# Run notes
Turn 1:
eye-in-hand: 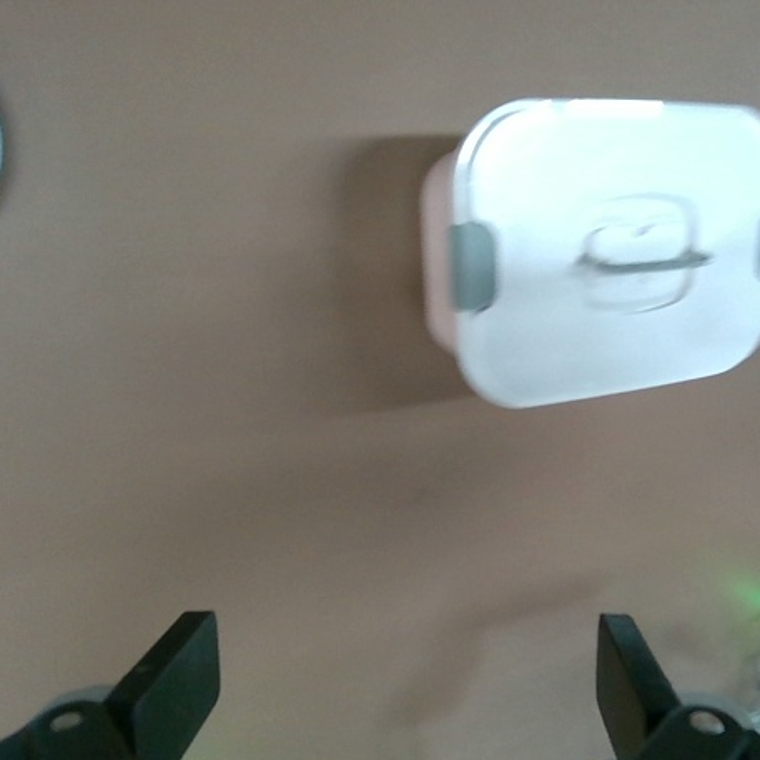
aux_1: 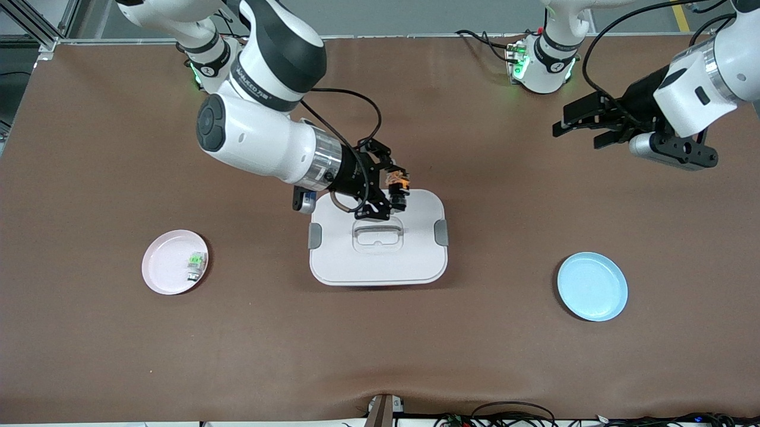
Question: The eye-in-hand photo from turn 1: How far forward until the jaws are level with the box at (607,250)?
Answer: 0.381 m.

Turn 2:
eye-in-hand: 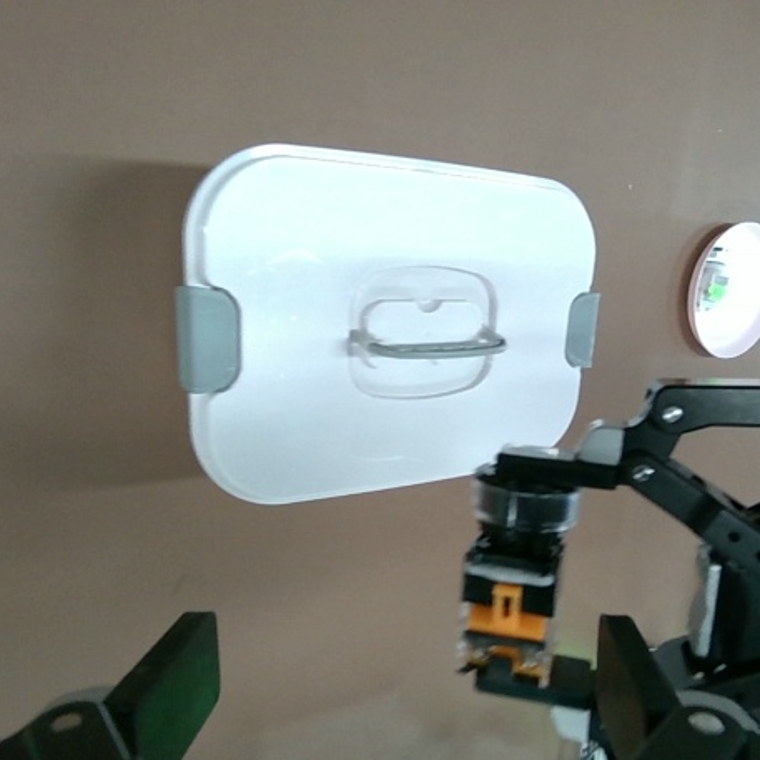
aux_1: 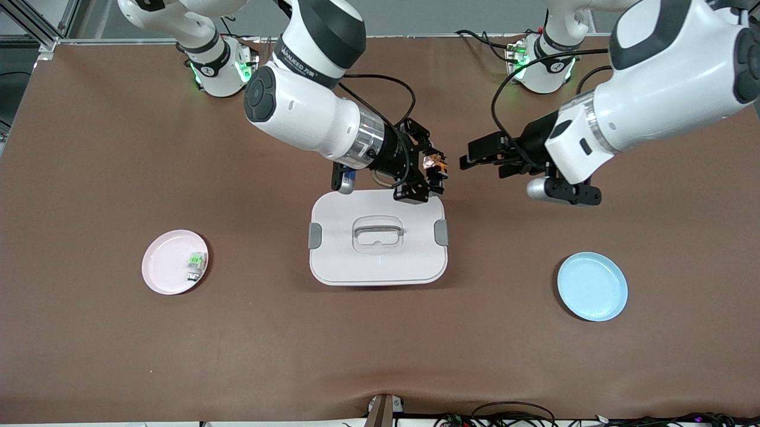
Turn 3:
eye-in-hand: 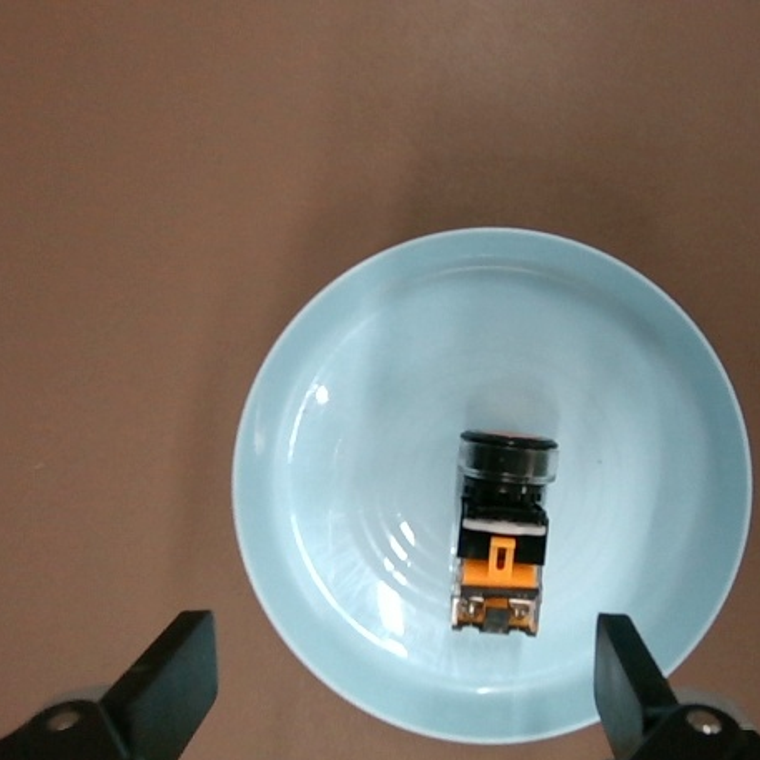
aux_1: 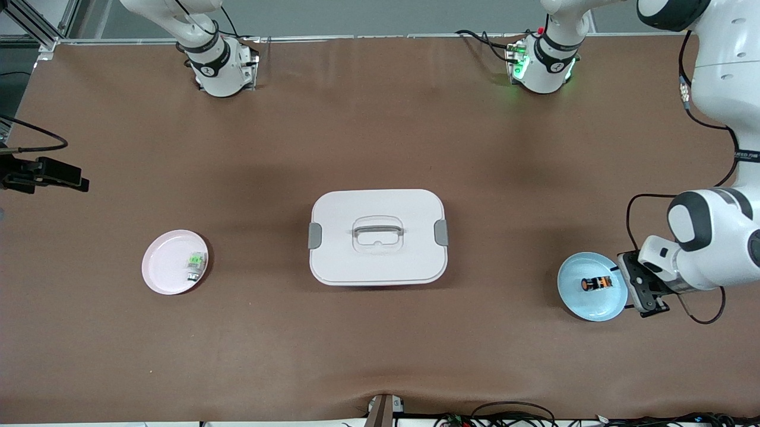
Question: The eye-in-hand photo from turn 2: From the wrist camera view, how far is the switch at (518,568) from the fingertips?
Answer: 0.053 m.

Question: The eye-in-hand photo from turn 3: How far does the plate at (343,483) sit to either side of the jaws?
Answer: 0.029 m left.

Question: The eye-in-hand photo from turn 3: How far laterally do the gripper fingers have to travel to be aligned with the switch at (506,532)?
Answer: 0.030 m right.

